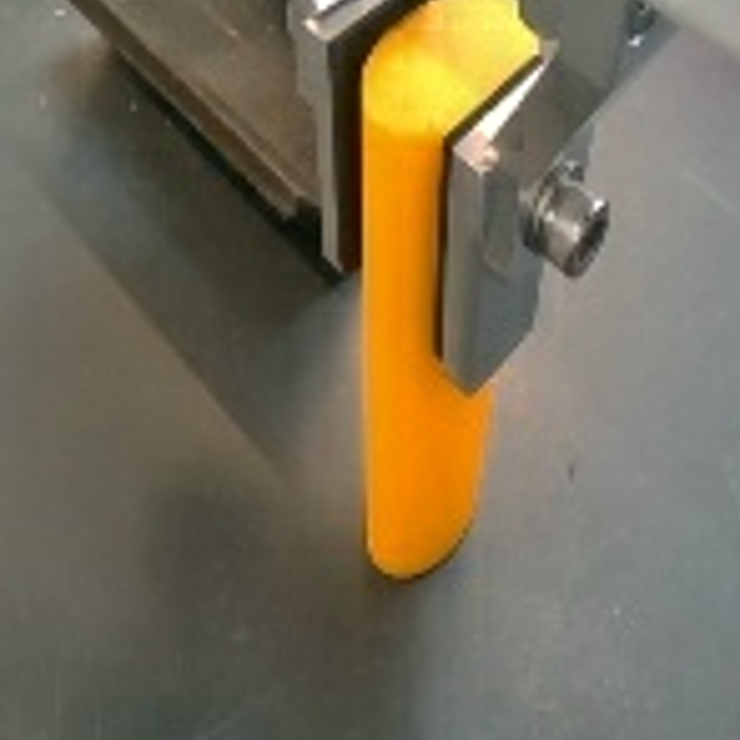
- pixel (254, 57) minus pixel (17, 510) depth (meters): 0.072
